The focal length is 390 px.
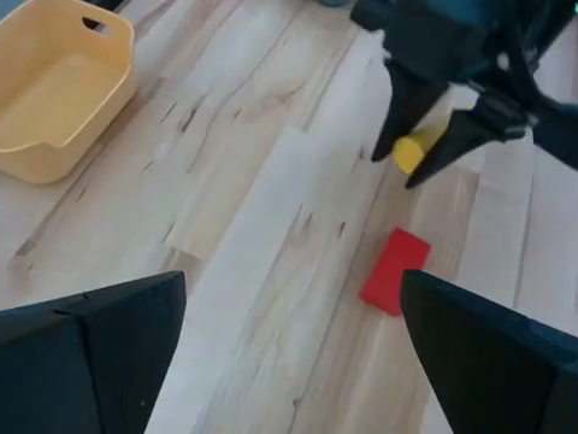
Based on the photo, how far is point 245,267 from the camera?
0.288 m

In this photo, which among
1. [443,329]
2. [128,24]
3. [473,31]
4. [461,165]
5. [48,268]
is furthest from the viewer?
[461,165]

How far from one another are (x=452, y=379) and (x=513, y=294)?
0.847 feet

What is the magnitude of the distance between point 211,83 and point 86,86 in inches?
4.52

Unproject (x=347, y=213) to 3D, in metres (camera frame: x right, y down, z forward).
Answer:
(0.046, -0.002, 0.321)

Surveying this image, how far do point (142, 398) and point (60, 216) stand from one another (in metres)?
0.260

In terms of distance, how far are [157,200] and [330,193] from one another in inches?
5.56

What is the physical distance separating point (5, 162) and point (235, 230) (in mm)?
172

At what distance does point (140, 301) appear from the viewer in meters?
0.080

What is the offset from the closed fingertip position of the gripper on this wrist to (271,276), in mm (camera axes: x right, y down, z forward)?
(-15, 24, 177)

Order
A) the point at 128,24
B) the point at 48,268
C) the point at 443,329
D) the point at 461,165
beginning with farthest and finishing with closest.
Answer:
the point at 461,165
the point at 128,24
the point at 48,268
the point at 443,329

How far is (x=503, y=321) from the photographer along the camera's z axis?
0.076 metres

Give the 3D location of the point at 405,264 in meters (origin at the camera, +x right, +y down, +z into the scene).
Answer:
(0.083, 0.035, 0.290)

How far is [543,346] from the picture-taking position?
2.62 inches

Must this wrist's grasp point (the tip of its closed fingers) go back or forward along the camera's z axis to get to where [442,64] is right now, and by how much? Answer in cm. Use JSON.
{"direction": "forward", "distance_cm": 11.4}

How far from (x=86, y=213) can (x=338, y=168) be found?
8.27 inches

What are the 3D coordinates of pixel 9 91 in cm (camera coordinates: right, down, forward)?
(-24.0, -10.8, 31.4)

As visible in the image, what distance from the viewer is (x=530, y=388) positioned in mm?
65

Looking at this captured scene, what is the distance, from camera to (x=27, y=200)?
290 millimetres

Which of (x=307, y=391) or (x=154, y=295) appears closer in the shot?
(x=154, y=295)

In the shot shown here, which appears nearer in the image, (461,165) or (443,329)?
(443,329)

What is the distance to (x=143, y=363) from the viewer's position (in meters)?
0.077

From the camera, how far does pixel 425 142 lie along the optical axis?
0.292 metres

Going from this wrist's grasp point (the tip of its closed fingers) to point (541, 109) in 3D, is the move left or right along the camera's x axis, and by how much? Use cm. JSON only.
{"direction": "right", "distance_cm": 13.2}

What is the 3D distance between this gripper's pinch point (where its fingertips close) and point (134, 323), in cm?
4.8

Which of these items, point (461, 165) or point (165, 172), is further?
point (461, 165)

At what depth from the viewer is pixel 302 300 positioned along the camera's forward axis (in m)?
0.282
